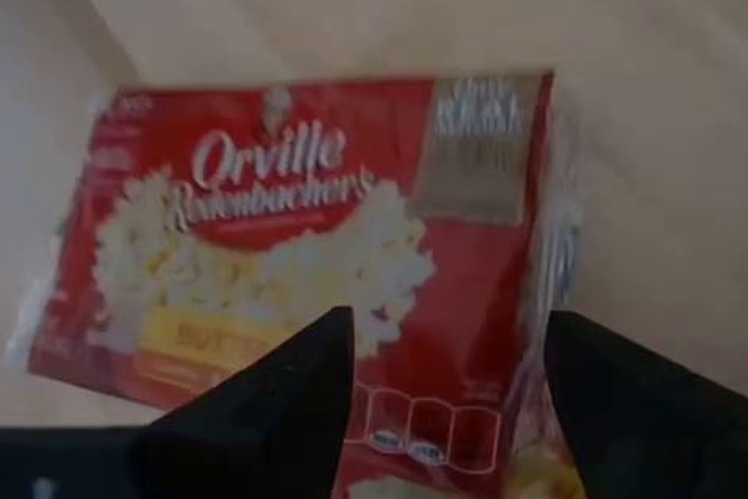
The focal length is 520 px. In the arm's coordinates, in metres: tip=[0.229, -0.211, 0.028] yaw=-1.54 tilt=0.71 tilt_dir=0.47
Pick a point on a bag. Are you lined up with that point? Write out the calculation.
Bag: at (298, 224)
Going straight down, the gripper lands at: (475, 341)
Offset right in the image ≈ -0.051 m
Offset up in the image ≈ 0.035 m
Image right, in the arm's axes = (cos(yaw), sin(yaw)) = (cos(-1.54), sin(-1.54)) = (0.031, -1.000)
Image up, in the arm's axes = (-sin(yaw), cos(yaw)) = (1.000, 0.031)
Move = offset right × image right + offset up × image up = -0.051 × (0.031, -1.000) + 0.035 × (1.000, 0.031) = (0.033, 0.052) m
New position = tip + move = (0.229, -0.211) + (0.033, 0.052) = (0.262, -0.159) m
Length of the move = √(0.033² + 0.052²) = 0.062 m
Lined up (within 0.02 m)? 0.062 ≥ 0.02, so no
